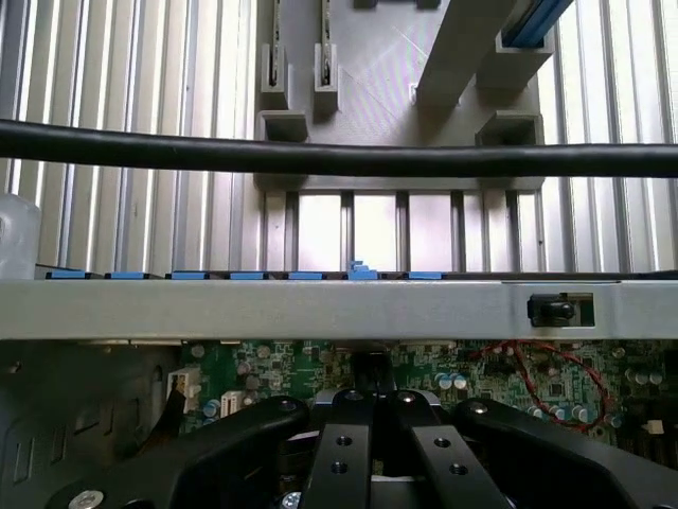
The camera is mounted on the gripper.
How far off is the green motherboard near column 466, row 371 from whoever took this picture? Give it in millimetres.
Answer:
264
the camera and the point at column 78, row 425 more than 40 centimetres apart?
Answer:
No
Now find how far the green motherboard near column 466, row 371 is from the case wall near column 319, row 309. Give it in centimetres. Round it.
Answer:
18
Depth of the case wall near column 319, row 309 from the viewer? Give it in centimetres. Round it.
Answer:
12
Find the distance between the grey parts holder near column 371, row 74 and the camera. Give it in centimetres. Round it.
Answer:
30
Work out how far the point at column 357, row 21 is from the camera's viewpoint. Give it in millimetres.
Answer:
309
